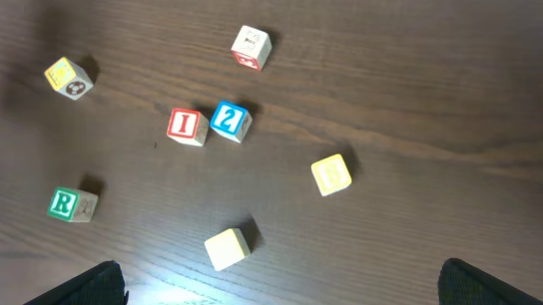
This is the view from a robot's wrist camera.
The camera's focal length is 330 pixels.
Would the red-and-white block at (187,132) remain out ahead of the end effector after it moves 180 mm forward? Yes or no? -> yes
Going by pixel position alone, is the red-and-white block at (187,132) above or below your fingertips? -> The red-and-white block at (187,132) appears above the fingertips in the 2D image.
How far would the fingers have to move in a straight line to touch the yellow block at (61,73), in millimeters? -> The Euclidean distance from the gripper fingertips to the yellow block at (61,73) is 382 mm.
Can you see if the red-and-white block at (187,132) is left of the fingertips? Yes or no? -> yes
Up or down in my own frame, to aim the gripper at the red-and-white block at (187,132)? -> In the end effector's frame, pointing straight at the red-and-white block at (187,132) requires the gripper to move down.
